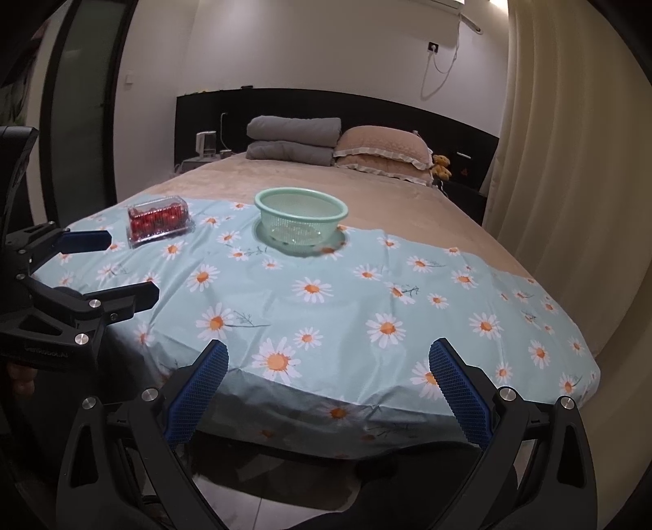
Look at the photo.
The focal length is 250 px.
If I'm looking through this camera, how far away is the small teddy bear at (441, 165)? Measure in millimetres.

It's about 1736 millimetres away.

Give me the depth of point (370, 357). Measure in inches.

Looks like 12.0 inches.

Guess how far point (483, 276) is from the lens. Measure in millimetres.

Somewhere near 487 millimetres.

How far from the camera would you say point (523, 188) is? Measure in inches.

45.9 inches.

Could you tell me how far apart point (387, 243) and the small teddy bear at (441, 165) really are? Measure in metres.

It's about 1.606 metres.

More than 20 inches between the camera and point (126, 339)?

no

